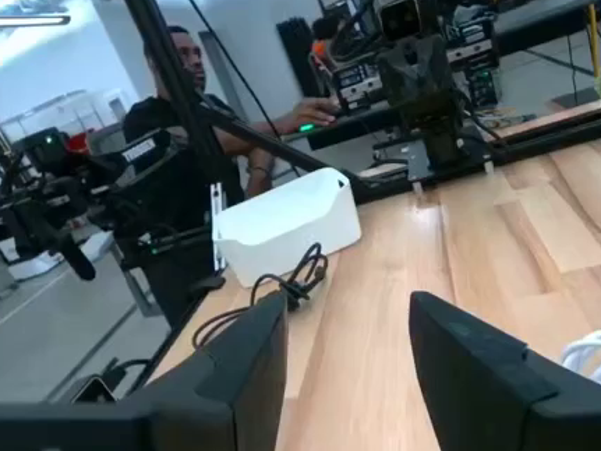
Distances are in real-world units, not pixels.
The point at <255, 393> and the point at <435, 31> are 0.537 m apart.
The scene depth at the point at <435, 31> is 0.516 m.
The z-distance from the camera to the point at <110, 307> is 3.166 m.
The scene depth at the point at <255, 393> is 0.068 m.
From the camera's viewpoint, the closer of the point at <39, 59> and the point at <99, 298> is the point at <99, 298>.
